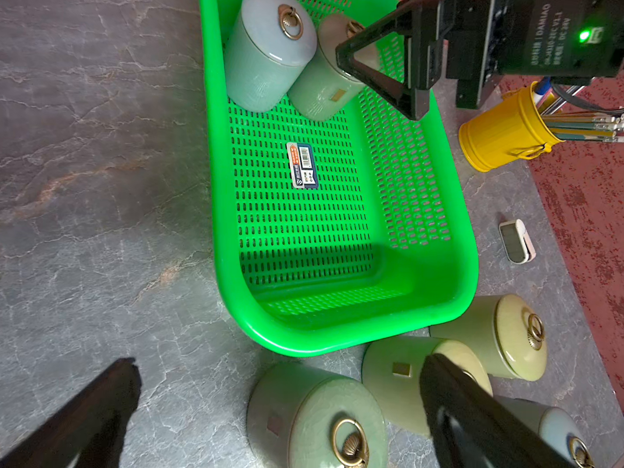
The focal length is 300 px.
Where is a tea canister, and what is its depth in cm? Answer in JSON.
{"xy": [270, 50], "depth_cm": 26.4}
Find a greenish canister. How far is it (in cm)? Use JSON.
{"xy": [316, 425], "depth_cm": 18.9}
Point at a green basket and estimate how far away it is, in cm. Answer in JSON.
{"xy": [349, 264], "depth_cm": 34.2}
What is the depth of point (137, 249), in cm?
25.4
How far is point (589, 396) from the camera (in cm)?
48.0
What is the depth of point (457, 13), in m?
0.164
